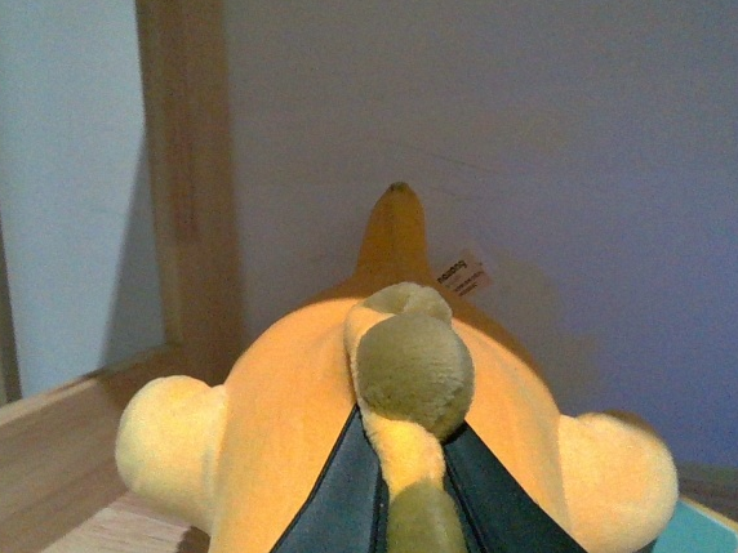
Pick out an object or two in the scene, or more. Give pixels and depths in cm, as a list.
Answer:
- rounded orange-yellow plush animal (301,447): 11.4 cm

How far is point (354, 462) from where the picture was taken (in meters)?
0.07

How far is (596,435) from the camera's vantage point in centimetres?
16.5

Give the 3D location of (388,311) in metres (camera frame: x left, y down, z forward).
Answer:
(-0.004, 0.007, 0.101)

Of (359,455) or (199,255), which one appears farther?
(199,255)

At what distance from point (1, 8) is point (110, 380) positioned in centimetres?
42.0

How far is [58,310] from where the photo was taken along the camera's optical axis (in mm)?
527

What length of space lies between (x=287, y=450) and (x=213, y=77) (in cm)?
33.8

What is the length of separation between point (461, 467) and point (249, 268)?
362 millimetres

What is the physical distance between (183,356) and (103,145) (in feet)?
0.79

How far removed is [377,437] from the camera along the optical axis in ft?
0.25

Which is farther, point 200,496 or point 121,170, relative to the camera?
point 121,170

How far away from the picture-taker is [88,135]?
47.2cm

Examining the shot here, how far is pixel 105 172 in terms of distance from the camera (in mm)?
474

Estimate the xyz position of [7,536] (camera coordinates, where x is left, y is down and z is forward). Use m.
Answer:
(0.173, 0.125, 0.239)

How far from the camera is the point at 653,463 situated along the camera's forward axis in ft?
0.54

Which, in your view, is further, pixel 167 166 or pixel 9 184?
pixel 9 184

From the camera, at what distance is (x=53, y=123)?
1.580ft
